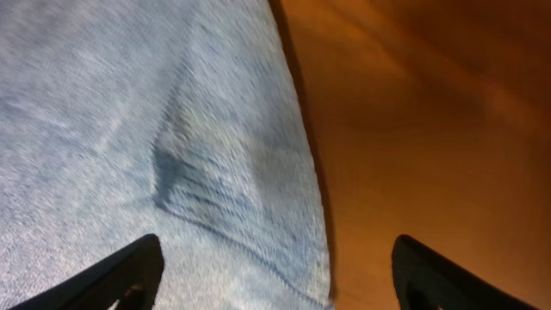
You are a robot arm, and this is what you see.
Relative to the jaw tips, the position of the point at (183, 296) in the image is lower.
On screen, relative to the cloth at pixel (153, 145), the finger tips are lower.
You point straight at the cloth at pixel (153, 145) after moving 70 millimetres to the left and 9 millimetres up.
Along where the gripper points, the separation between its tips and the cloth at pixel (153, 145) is 77 millimetres.
